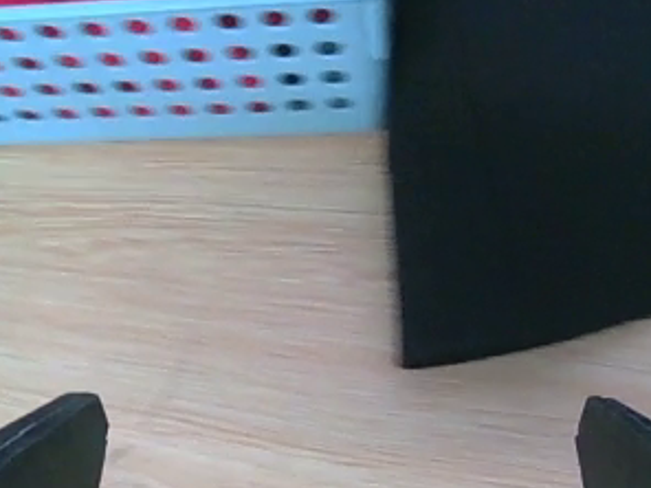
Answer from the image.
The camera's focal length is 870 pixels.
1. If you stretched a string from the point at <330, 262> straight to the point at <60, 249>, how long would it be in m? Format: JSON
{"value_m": 0.104}
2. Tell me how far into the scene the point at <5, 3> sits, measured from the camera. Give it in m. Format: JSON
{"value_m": 0.291}
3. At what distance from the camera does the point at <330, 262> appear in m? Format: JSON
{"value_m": 0.313}
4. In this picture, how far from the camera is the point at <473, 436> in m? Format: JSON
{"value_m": 0.274}
